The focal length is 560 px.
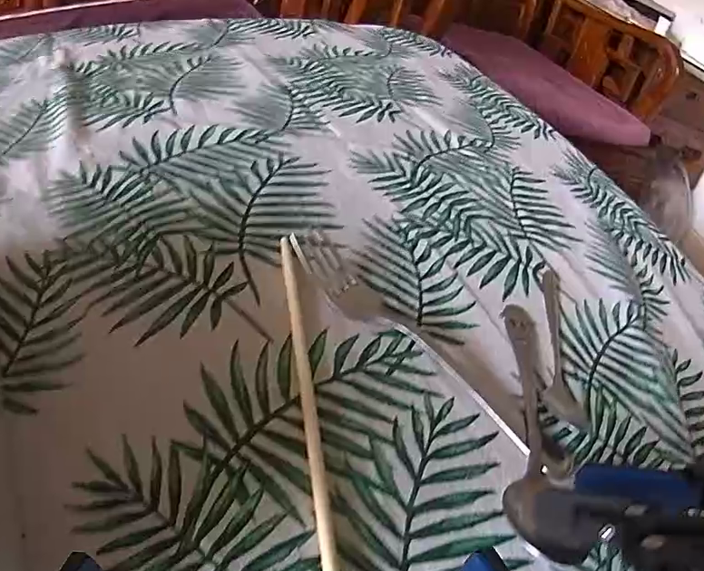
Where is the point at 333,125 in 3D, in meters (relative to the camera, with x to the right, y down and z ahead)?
(-0.012, -0.129, 0.435)

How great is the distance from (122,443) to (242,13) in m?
1.01

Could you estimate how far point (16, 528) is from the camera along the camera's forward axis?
15.0 cm

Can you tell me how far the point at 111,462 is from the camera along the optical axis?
0.19 m

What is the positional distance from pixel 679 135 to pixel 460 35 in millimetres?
756

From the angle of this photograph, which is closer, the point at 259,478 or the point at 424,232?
the point at 259,478

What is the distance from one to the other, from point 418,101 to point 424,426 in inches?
14.85

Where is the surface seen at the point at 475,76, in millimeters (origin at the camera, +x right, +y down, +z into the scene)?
(157, -267, 658)

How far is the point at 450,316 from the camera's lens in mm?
297

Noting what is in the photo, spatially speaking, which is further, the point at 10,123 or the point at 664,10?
the point at 664,10

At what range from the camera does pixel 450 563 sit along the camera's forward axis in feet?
0.63

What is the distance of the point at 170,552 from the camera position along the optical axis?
0.17 metres

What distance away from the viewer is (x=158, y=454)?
7.65 inches

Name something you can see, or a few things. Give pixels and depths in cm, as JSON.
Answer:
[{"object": "loose chopstick", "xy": [310, 421], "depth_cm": 22.0}]

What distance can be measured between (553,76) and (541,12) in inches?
16.24

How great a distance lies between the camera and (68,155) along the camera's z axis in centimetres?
33.0

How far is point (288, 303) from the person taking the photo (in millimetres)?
272

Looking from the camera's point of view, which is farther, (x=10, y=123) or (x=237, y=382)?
(x=10, y=123)
